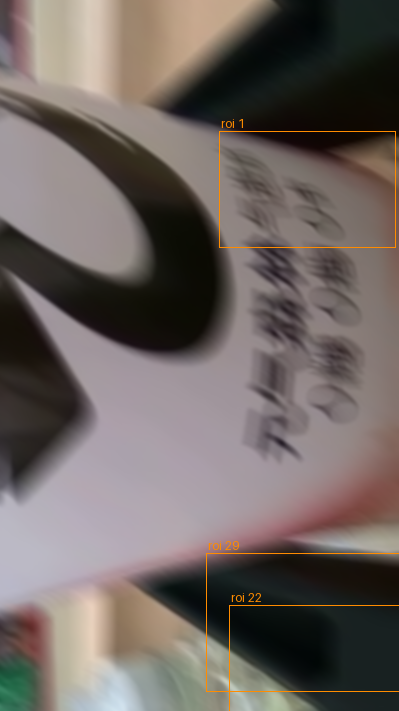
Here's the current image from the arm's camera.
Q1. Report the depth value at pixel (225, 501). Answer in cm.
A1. 7.5 centimetres.

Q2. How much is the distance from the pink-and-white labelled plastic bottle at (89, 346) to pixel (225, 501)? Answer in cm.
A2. 2.5 centimetres.

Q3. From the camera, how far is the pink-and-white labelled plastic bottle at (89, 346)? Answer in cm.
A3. 6.3 centimetres.

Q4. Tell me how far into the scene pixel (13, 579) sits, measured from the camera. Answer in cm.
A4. 6.5 centimetres.

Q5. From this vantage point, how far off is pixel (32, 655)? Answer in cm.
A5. 204.2 centimetres.

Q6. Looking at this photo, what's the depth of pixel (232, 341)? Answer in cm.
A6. 7.2 centimetres.

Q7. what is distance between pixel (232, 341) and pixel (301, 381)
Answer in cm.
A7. 1.0 centimetres.

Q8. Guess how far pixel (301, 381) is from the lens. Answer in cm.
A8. 7.7 centimetres.

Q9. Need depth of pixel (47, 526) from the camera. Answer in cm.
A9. 6.3 centimetres.

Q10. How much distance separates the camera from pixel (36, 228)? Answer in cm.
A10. 6.3 centimetres.

